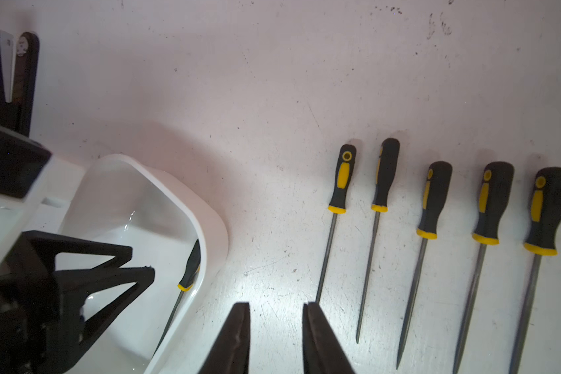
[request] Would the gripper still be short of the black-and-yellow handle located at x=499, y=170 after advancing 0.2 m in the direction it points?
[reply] No.
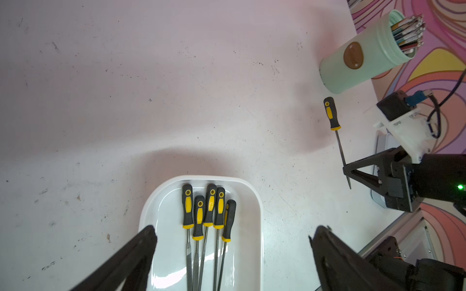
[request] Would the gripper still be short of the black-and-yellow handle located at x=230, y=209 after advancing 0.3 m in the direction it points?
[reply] No.
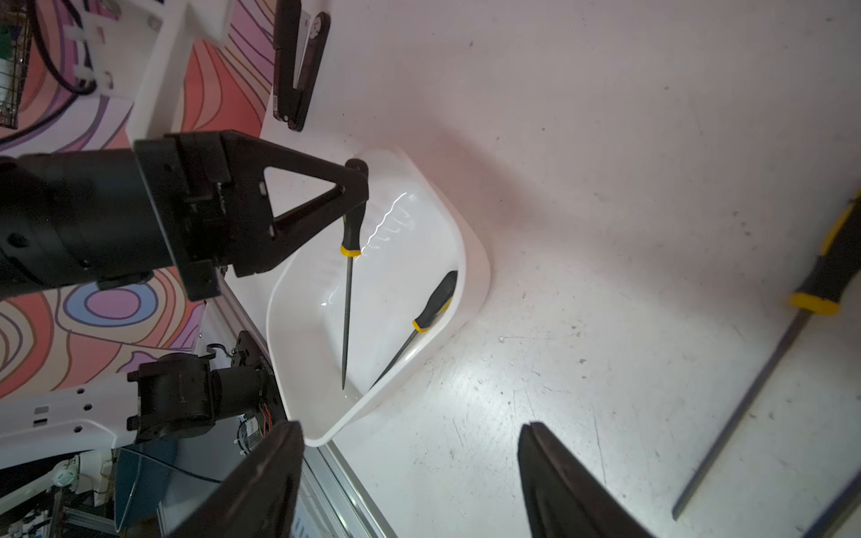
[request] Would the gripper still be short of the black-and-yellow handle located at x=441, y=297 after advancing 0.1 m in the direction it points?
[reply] Yes.
